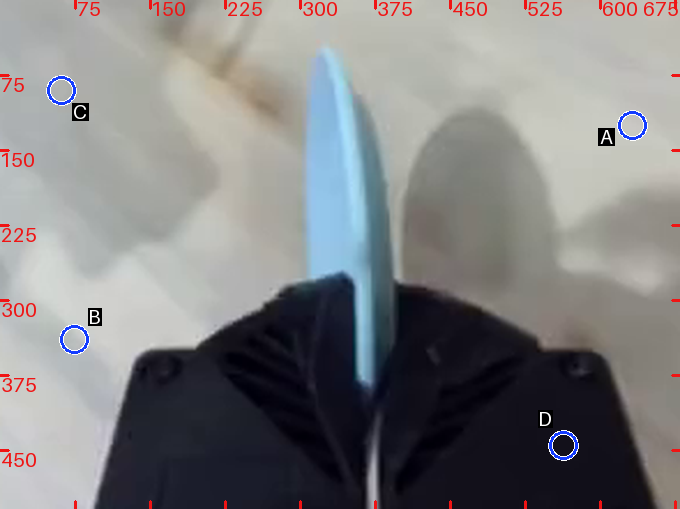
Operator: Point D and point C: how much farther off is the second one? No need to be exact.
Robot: Roughly 278 millimetres.
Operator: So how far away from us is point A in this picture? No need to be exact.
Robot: About 326 millimetres from the camera.
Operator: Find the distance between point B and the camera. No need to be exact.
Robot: I'd say 409 millimetres.
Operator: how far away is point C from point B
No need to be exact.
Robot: About 120 millimetres, straight-line.
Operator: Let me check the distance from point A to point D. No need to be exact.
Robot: They're about 225 millimetres apart.
